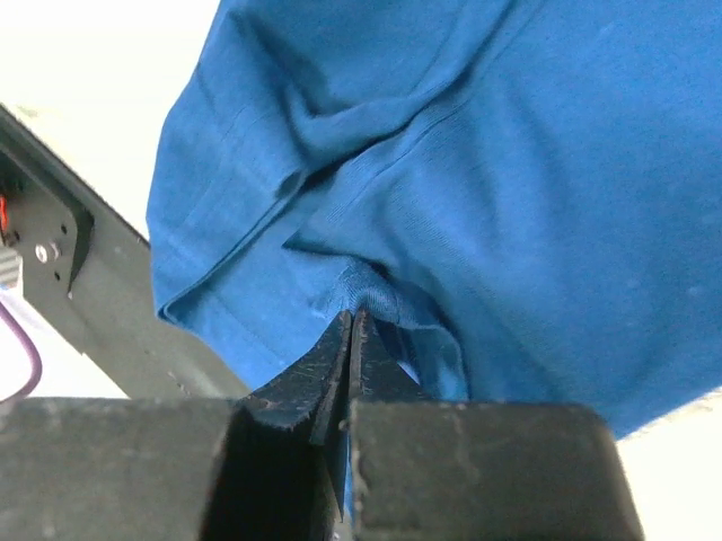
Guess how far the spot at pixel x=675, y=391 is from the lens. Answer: 12.9 cm
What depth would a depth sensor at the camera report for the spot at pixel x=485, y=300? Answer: 14.0 cm
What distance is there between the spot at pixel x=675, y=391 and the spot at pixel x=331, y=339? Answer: 10.3 cm
